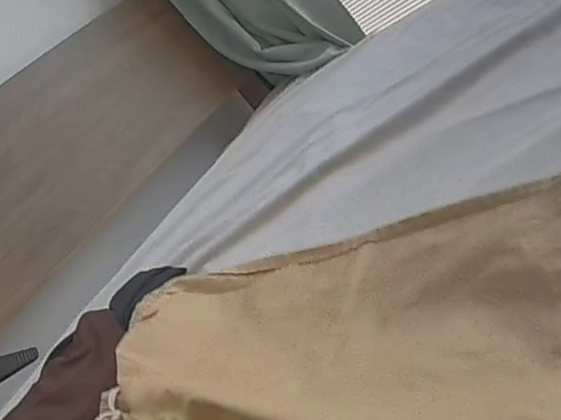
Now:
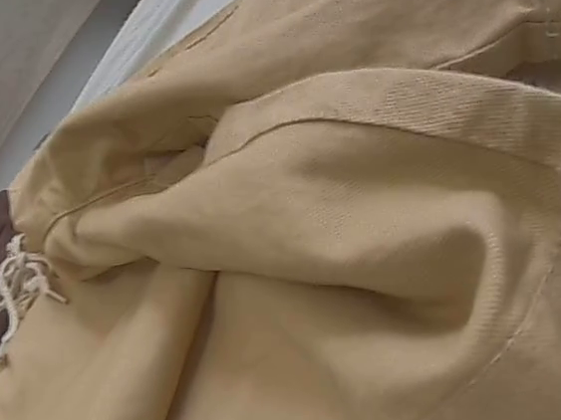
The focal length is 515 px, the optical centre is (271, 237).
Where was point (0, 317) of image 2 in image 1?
out of view
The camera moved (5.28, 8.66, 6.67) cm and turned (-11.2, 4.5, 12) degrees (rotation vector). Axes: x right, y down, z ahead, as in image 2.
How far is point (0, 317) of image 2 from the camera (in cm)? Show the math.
Match in image 1: out of view, so can't triangulate
Depth by eye ~ 42.0 cm
